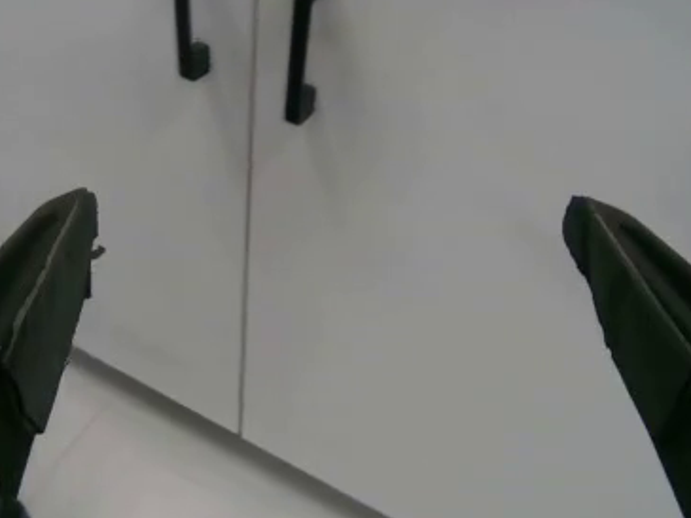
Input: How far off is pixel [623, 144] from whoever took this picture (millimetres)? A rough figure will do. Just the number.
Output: 336
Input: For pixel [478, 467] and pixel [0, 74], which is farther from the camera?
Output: pixel [478, 467]
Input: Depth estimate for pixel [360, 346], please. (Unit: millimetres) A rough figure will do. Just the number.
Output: 544
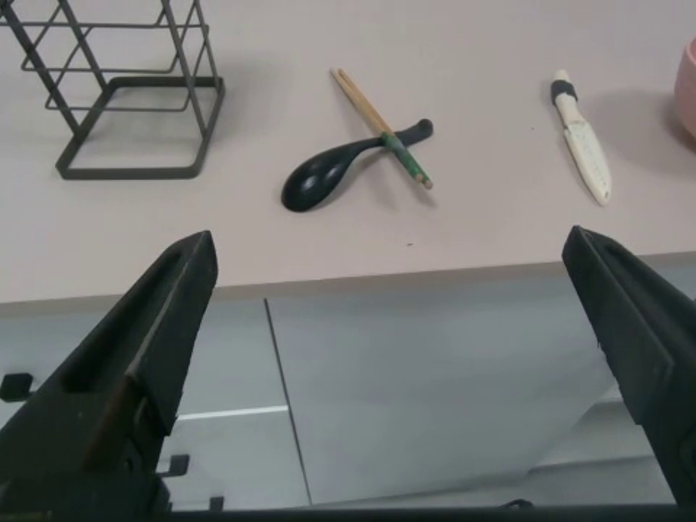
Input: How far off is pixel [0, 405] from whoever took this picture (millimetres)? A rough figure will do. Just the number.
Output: 466
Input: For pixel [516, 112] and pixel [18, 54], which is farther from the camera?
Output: pixel [18, 54]
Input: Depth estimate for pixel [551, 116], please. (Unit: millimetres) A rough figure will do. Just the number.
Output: 469
